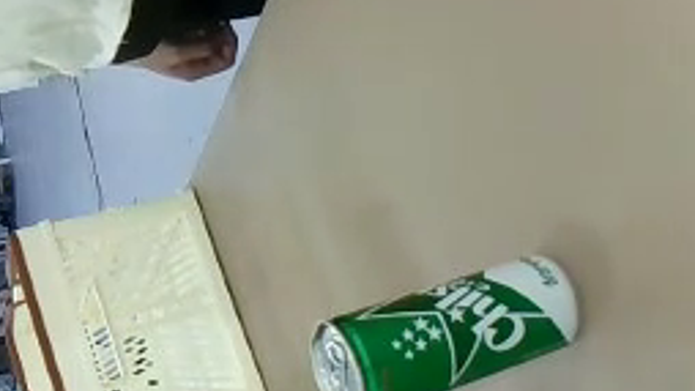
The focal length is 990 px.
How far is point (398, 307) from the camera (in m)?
0.471
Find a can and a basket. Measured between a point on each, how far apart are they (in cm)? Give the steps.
Can: at (384, 356), depth ≈ 45.0 cm
Basket: at (129, 334), depth ≈ 98.0 cm
Difference in the image plane ≈ 17.6 cm
Depth difference = 98.0 - 45.0 = 53.0 cm
Straight-line distance = √(difference in the image plane² + depth difference²) = √(17.6² + 53.0²) = 55.8 cm
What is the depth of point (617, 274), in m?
0.461
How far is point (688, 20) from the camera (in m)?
0.378
